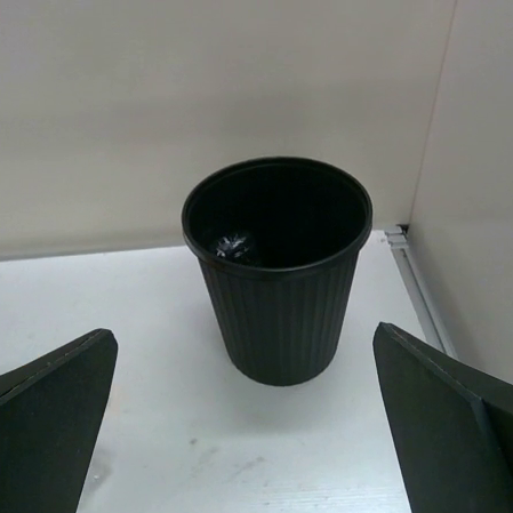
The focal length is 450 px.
**Question:** Estimate the black bin at (x=301, y=211)'s real width, not how big it looks in the image. In inches, please. Roughly is fine.
**Answer:** Maybe 8 in.

**Question:** Please report the distance between the lens and the black bin at (x=301, y=211). In inches, please. Roughly is fine.
**Answer:** It's roughly 27 in from the lens.

**Question:** How long is the black bin at (x=301, y=211) please? In inches, please. Roughly is fine.
**Answer:** It's about 12 in long.

